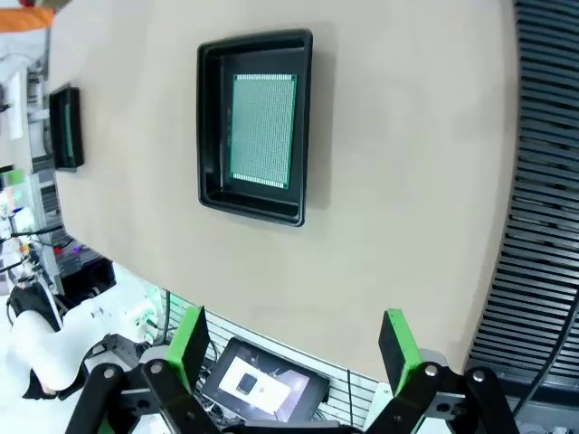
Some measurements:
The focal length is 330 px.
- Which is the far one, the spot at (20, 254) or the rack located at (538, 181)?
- It's the spot at (20, 254).
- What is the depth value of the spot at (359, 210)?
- 12.2 inches, roughly.
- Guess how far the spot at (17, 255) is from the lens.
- That's 68.4 inches.
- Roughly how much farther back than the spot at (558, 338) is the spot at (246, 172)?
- Around 6.2 inches deeper.
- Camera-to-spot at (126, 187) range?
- Roughly 20.1 inches.
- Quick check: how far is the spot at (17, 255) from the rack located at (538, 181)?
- Estimated: 104.7 inches.
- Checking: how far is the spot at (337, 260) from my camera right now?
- Approximately 13.4 inches.
